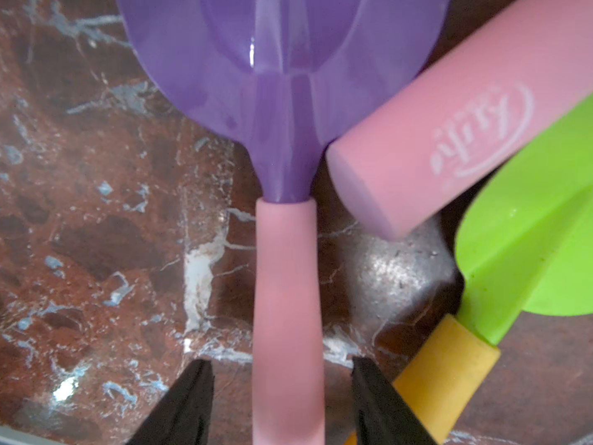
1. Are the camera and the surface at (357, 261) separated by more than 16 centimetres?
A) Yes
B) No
B
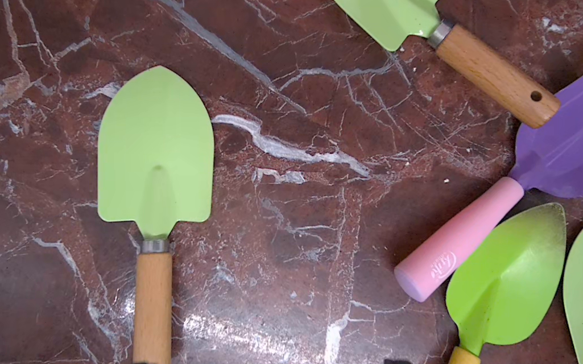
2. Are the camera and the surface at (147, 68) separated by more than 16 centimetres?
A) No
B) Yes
B
